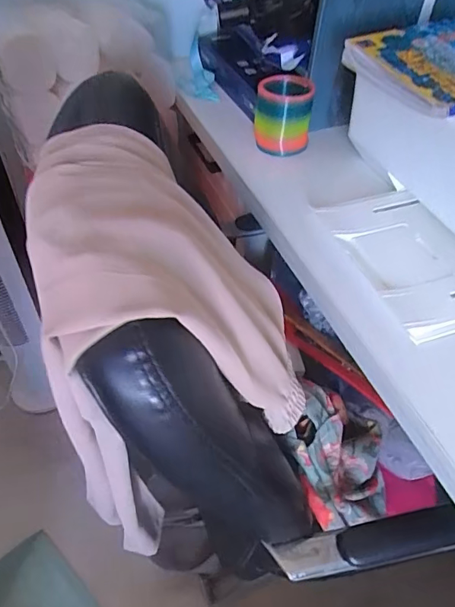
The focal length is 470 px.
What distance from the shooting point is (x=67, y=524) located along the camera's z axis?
1.041 meters

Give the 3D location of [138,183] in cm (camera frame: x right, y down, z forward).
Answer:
(-7.1, -9.6, 36.2)

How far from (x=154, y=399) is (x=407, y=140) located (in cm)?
47.7

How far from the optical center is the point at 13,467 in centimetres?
112.6

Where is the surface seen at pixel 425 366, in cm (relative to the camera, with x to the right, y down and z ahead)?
(19.2, 6.0, 46.7)

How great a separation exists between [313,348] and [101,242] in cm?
44.5

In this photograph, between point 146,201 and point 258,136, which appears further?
point 258,136

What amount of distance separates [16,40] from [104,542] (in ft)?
3.187

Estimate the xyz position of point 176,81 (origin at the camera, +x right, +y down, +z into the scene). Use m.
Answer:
(-0.099, -0.428, 0.873)

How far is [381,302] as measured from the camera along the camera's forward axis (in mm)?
501

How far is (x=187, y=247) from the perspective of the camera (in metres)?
0.339

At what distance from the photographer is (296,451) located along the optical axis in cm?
54.6

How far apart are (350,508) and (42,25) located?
32.49 inches

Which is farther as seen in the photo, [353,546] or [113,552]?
[113,552]

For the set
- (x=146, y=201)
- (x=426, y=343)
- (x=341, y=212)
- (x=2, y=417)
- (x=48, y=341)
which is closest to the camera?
(x=48, y=341)

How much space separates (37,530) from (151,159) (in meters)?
0.951

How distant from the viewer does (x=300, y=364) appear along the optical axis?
0.646 meters

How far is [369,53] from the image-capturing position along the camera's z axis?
0.532 meters

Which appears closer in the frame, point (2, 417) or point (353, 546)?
point (353, 546)

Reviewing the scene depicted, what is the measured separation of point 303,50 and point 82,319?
552mm

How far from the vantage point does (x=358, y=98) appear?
0.588m

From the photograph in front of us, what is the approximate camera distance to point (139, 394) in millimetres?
285

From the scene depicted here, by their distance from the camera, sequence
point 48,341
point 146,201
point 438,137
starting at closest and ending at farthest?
point 48,341
point 146,201
point 438,137
